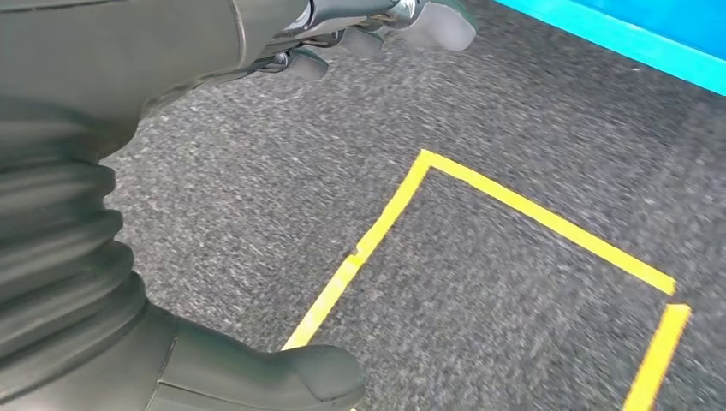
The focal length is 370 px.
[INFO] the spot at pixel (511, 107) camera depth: 33.3 centimetres
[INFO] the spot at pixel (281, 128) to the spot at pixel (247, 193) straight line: 6.8 centimetres
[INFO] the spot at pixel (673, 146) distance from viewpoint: 31.7 centimetres
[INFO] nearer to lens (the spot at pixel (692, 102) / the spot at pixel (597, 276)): The spot at pixel (597, 276)
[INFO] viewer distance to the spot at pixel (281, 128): 33.4 centimetres
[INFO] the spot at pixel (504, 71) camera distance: 34.6 centimetres
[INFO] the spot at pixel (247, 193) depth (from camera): 31.4 centimetres
